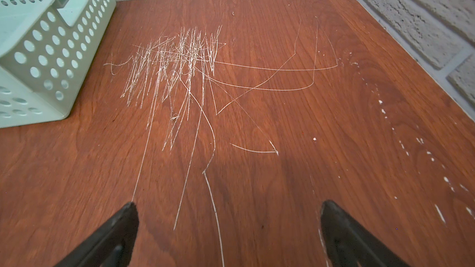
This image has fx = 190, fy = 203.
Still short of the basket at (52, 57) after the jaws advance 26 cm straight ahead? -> no
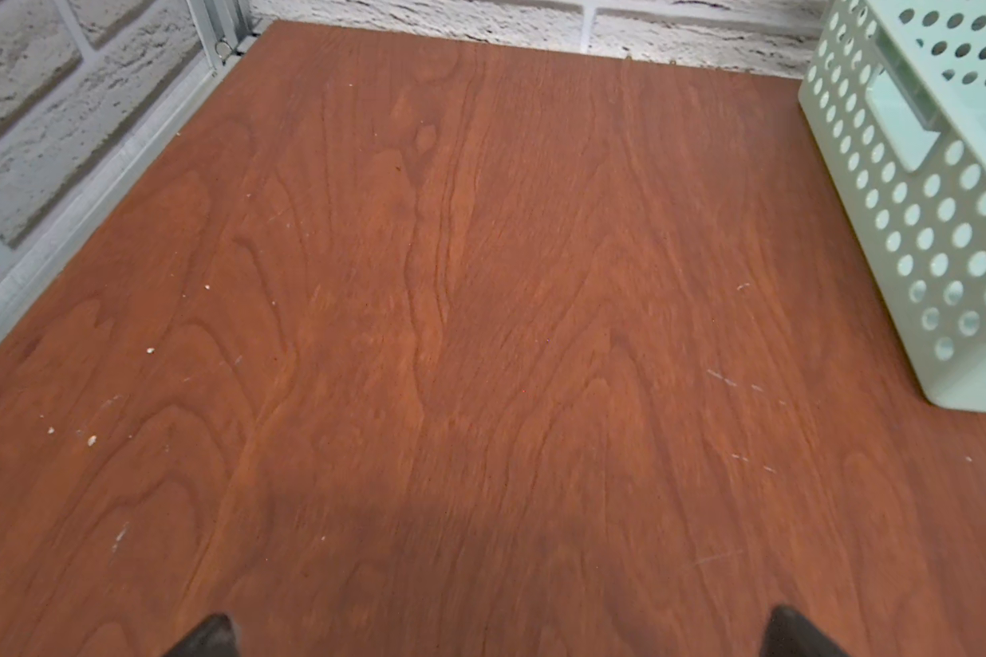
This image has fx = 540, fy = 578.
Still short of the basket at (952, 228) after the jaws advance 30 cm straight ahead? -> no
